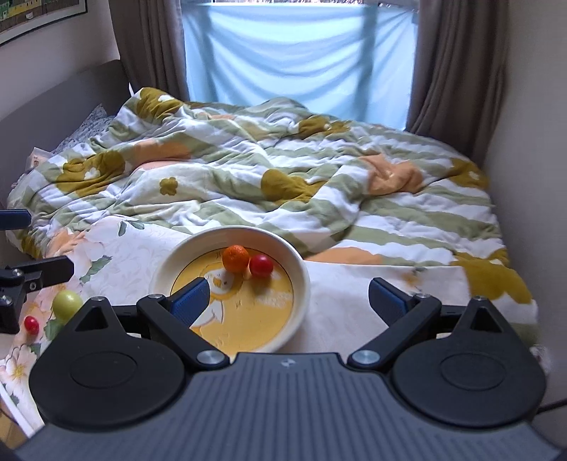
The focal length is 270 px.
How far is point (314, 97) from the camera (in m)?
1.344
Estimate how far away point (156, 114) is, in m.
0.949
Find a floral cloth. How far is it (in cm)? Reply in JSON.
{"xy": [354, 301], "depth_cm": 31.4}
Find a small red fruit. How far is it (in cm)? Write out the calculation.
Position in the image: (261, 265)
Endpoints: (249, 262), (272, 271)
Size in the image = sqrt((272 - 249)**2 + (271 - 262)**2) = 25 px
Real size ~ 3.1 cm
Depth = focal length * real size / size in the image = 270 * 3.1 / 25 = 33.5 cm
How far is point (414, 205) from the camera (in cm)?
72.8
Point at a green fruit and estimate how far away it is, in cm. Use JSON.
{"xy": [67, 303], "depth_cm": 24.6}
